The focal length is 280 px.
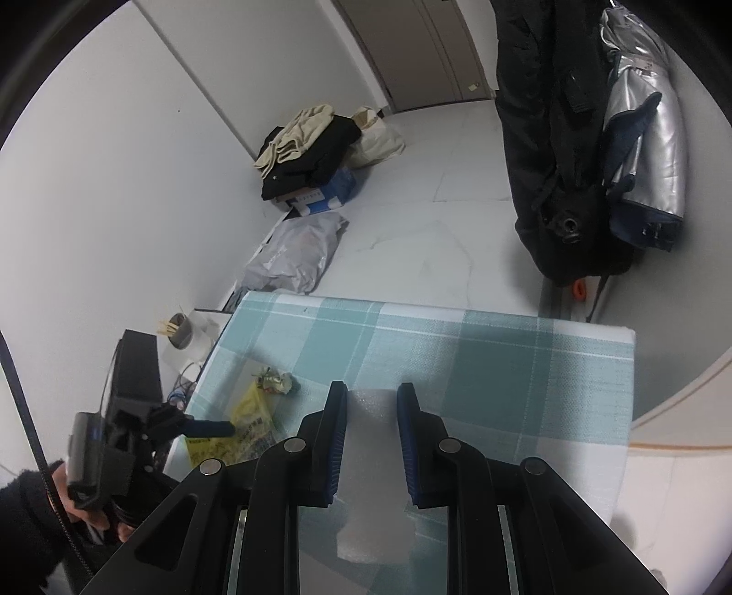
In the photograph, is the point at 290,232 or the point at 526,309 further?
the point at 290,232

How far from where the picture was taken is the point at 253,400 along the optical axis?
24.5 cm

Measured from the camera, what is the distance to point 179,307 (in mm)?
908

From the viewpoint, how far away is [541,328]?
17.6 centimetres

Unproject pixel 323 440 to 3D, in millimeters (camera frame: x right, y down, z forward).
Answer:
(-16, 39, 82)

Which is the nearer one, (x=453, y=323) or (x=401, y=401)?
(x=401, y=401)

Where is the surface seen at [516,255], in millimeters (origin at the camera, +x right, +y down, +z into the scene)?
(412, -175, 718)

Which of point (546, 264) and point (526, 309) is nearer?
point (546, 264)

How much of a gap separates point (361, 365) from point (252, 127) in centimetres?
135.2

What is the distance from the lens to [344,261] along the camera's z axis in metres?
1.002

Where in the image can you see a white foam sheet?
[370, 494]

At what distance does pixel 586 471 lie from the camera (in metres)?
0.114

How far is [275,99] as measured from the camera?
108.5cm

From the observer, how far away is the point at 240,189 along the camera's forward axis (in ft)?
3.464

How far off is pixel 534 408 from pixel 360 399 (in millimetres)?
117

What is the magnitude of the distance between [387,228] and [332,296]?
333mm

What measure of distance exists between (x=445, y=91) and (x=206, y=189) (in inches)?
72.64

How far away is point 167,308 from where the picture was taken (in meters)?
0.867
